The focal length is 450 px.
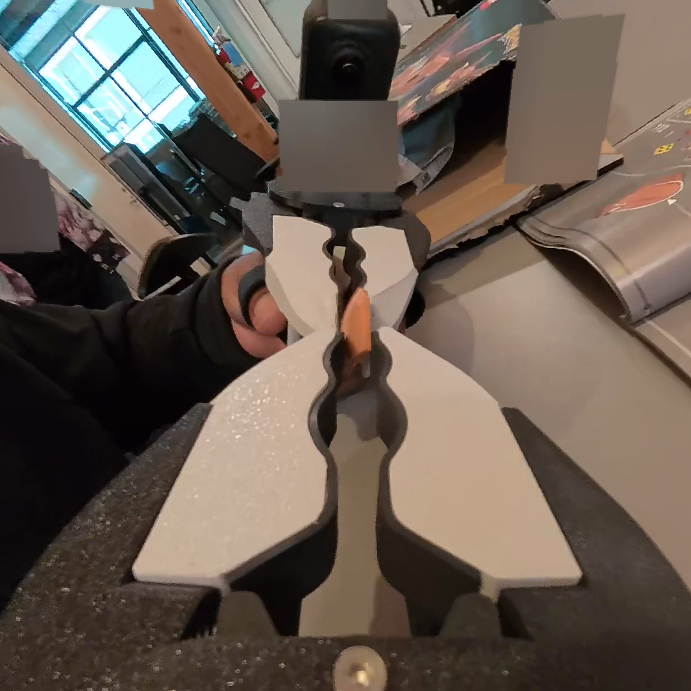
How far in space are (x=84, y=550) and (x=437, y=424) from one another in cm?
6.3

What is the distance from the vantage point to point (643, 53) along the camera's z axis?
374mm

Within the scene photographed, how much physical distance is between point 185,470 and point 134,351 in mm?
350

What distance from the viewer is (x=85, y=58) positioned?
4.508 meters

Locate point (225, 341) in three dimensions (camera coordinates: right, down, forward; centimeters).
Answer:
(-8.7, -0.2, 33.3)

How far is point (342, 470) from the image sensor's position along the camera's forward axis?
0.257 metres

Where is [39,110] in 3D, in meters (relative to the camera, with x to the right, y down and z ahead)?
(-2.291, -1.754, 3.549)

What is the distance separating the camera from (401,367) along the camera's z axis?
0.108 metres

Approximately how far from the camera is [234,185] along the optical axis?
6.963ft

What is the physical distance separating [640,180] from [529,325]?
9.2cm

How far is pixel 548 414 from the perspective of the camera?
0.200 metres

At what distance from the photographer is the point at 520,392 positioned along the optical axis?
8.60 inches

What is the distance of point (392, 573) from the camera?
0.073 m

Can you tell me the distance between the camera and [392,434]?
0.339ft

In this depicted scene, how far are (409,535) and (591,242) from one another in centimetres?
18.5

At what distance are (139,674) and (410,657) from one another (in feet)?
0.098

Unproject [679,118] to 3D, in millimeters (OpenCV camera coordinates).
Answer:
(209, -140, 282)

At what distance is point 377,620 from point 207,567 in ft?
0.492
